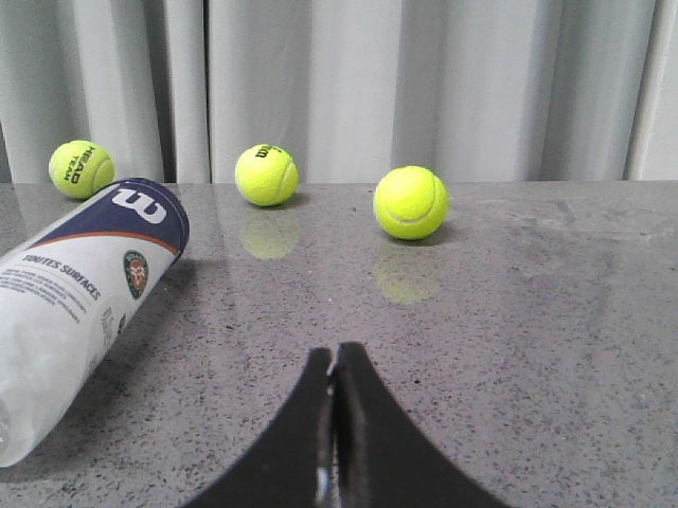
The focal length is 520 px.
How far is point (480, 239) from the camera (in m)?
0.47
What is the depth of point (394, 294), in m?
0.38
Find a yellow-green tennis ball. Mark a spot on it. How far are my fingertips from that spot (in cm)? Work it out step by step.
Where the fingertips would meet: at (348, 384), depth: about 11.7 cm
Yellow-green tennis ball: at (81, 166), depth: about 57.2 cm
Forward = object depth - fingertip depth = 57.2 - 11.7 = 45.5 cm
Right of the fingertips: about -28.0 cm
Down from the fingertips: about -11.4 cm
Total distance = sqrt(forward^2 + right^2 + down^2) = sqrt(45.5^2 + (-28.0)^2 + (-11.4)^2) = 54.6 cm
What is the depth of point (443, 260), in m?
0.43
